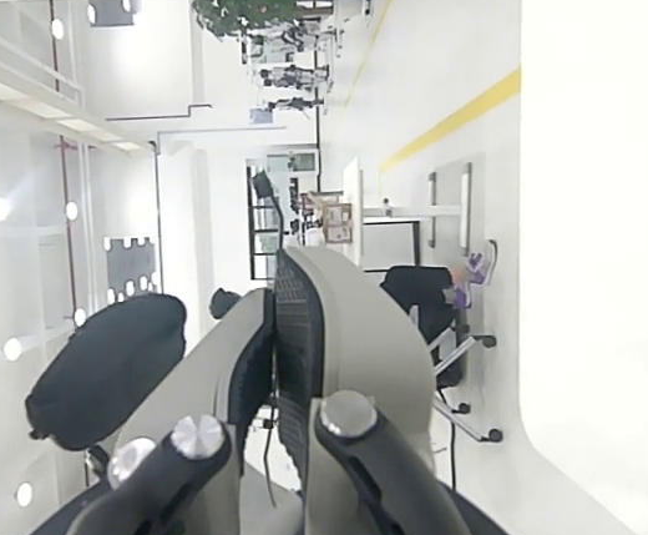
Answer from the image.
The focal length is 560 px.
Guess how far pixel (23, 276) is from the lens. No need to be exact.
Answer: From the viewpoint of this photo, pixel (23, 276) is 6.6 m away.
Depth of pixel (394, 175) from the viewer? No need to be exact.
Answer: The estimated depth of pixel (394, 175) from the camera is 4.6 m.
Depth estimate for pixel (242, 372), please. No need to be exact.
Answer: The estimated depth of pixel (242, 372) from the camera is 0.1 m.
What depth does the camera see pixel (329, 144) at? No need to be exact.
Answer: From the lens, pixel (329, 144) is about 7.3 m away.
